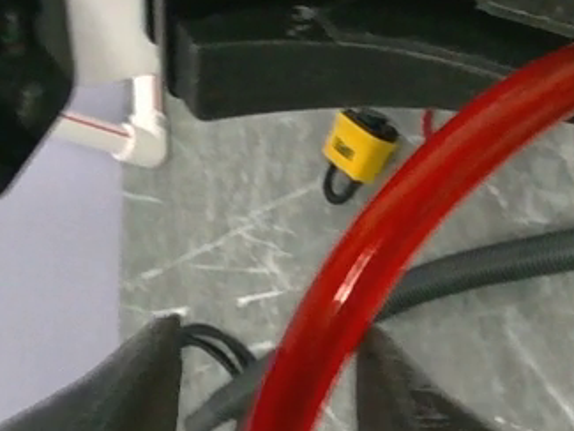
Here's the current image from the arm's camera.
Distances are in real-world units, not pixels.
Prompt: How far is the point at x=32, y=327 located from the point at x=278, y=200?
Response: 10 inches.

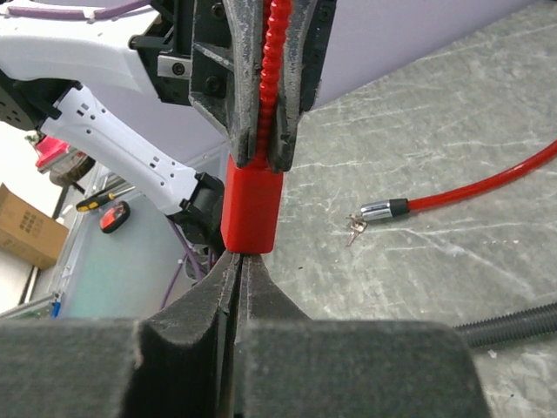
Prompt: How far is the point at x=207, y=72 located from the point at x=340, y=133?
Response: 21 inches.

